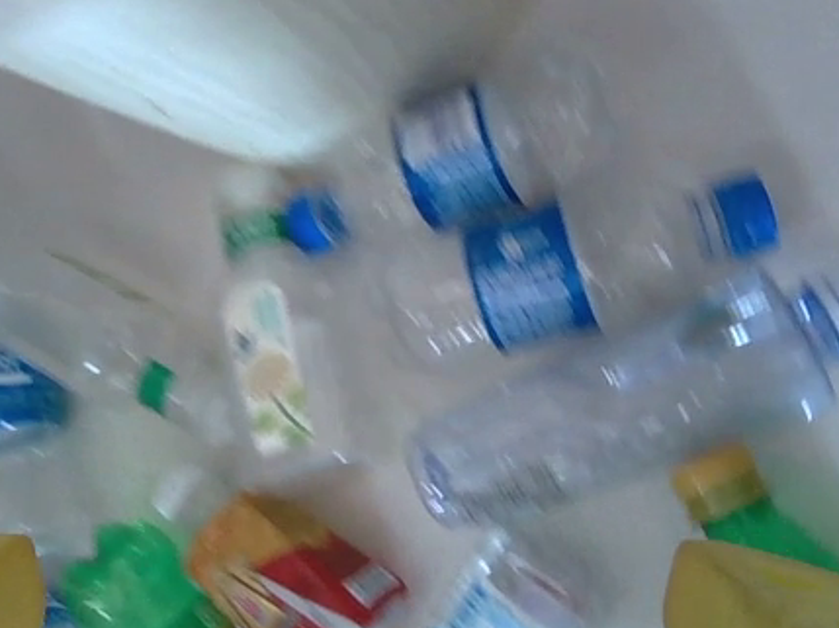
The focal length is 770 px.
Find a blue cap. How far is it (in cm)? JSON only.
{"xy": [742, 216], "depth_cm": 28.4}
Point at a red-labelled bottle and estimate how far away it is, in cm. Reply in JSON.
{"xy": [309, 585], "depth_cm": 32.3}
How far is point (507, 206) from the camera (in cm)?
32.3
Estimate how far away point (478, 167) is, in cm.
31.6
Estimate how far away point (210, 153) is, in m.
0.45
